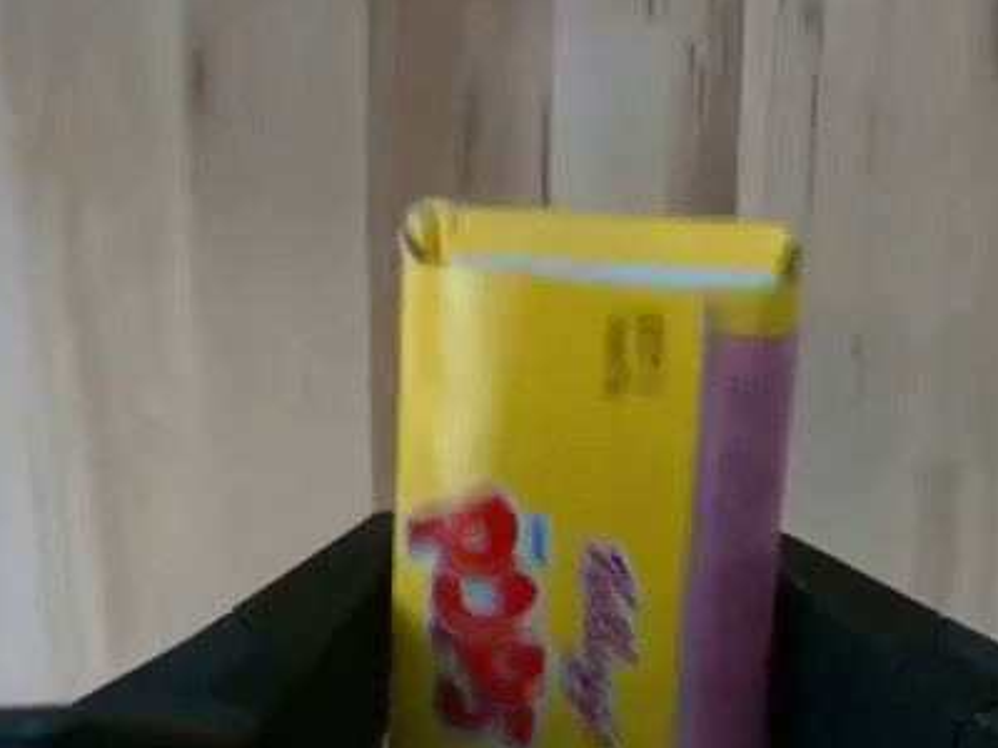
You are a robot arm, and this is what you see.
For pointing straight at the yellow cereal box at [600, 345], is the needed shift up or down in the camera frame?
Answer: Up.
